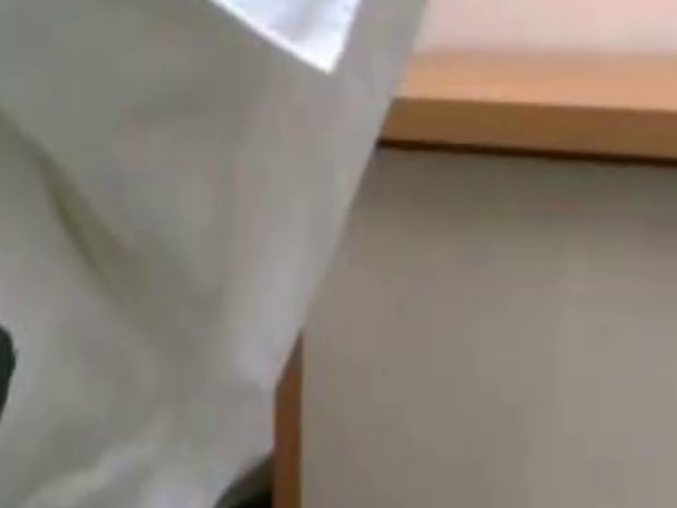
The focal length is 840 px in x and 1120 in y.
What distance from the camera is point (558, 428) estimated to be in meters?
0.334

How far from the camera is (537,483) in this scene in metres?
0.340

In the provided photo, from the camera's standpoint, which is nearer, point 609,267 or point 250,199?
point 250,199

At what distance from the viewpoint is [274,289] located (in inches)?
9.01

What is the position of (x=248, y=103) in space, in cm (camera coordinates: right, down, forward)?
(-2.2, -2.7, 20.6)

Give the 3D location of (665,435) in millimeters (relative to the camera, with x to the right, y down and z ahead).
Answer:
(122, 51, 321)

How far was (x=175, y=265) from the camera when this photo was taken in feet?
0.737

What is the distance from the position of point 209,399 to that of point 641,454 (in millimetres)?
176

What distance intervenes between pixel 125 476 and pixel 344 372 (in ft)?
0.457

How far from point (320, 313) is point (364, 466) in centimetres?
5.4

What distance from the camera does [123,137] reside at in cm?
19.4

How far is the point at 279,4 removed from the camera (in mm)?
138

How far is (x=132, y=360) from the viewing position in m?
0.229

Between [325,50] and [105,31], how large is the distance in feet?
0.188

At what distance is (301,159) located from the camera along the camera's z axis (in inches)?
8.56

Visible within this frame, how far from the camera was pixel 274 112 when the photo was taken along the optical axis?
0.692 feet

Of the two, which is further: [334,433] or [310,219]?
[334,433]

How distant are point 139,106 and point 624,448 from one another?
0.222 metres

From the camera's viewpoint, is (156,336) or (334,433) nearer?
(156,336)

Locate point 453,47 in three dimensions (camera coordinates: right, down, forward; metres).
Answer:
(0.085, -0.115, 0.646)
